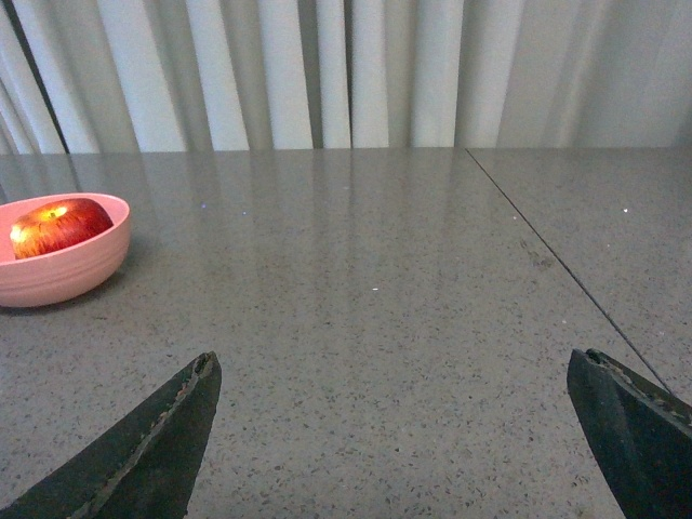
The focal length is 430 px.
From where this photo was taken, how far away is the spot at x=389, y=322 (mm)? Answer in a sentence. The depth is 315 millimetres.
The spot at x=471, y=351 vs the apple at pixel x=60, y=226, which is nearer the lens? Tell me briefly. Closer: the spot at x=471, y=351
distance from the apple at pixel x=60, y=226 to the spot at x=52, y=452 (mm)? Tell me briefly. Best guess: 179 millimetres.
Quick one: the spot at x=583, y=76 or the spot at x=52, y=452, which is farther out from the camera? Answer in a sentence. The spot at x=583, y=76 is farther.
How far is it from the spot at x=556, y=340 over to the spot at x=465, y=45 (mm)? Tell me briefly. Around 550 millimetres, point to point.
